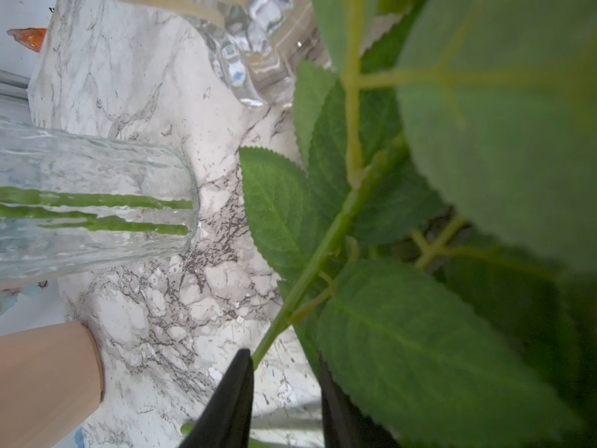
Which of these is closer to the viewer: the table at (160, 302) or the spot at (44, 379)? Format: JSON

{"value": "table at (160, 302)"}

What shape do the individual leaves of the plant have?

Oval with pointed tips

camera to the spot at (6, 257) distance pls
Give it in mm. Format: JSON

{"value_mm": 96}

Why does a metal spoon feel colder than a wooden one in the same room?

Metal conducts heat away from your hand faster than wood does.

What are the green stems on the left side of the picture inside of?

The green stems are inside a clear glass container.

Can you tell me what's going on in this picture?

A dark gripper is by a leafy green stem above a marbled surface, with clear glass containers and a pinkish-beige object nearby.

